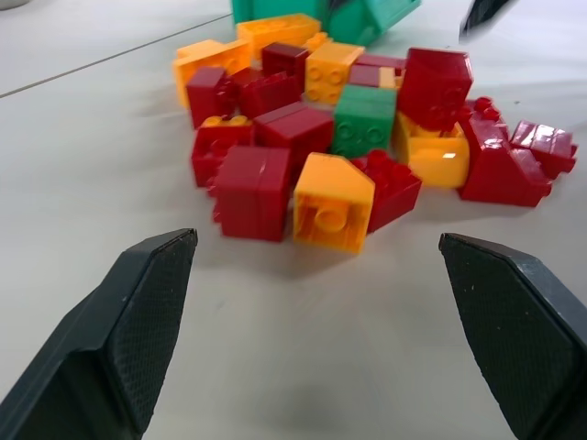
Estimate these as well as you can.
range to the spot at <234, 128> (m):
0.19
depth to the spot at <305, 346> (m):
0.13
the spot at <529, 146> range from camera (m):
0.19
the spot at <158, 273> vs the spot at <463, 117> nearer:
spot at <158, 273>
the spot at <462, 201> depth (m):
0.19
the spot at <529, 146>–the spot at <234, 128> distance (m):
0.16
